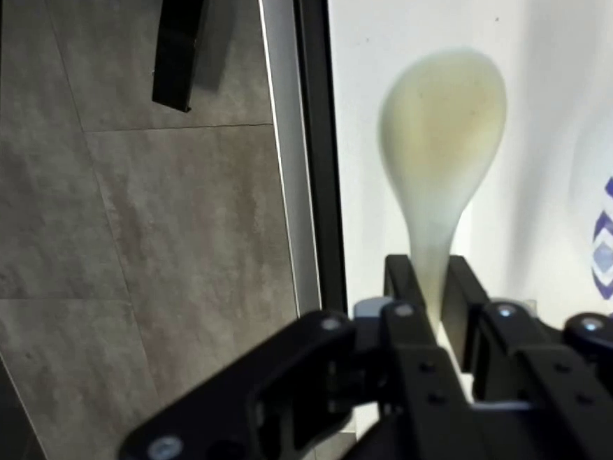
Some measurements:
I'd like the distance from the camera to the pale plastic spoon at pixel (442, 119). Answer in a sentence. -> The camera depth at the pale plastic spoon at pixel (442, 119) is 15.0 centimeters.
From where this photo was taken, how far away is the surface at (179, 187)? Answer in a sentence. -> The surface at (179, 187) is at a depth of 124.5 centimeters.
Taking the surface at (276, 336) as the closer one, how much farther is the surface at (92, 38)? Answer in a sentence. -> Taking the surface at (276, 336) as the reference, the surface at (92, 38) is farther away by 100.4 centimeters.
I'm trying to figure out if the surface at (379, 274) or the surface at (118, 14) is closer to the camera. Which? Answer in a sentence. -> Of the surface at (379, 274) and the surface at (118, 14), the shallower in depth is the surface at (379, 274).
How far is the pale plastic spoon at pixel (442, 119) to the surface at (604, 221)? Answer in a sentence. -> The pale plastic spoon at pixel (442, 119) and the surface at (604, 221) sit about 10.8 centimeters from each other.
